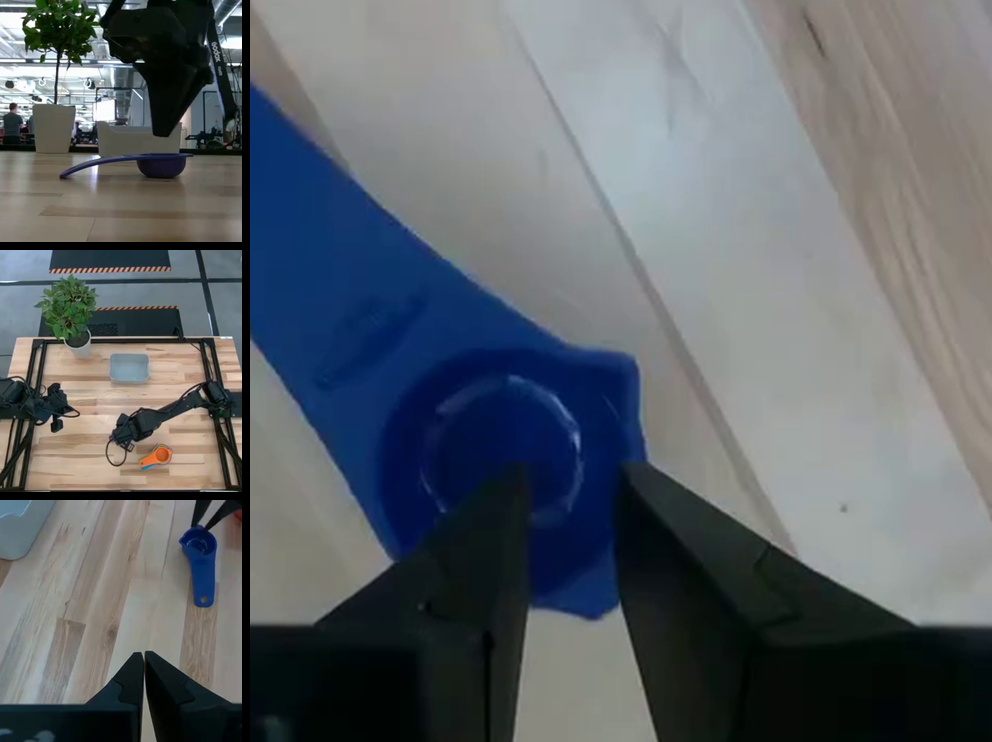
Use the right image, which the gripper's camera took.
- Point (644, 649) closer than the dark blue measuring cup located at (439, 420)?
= Yes
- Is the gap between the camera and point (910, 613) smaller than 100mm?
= No
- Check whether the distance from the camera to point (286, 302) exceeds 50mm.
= Yes
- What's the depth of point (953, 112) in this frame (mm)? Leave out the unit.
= 158
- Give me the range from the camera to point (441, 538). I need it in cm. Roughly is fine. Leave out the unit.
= 7
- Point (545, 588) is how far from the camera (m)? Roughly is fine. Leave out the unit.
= 0.13
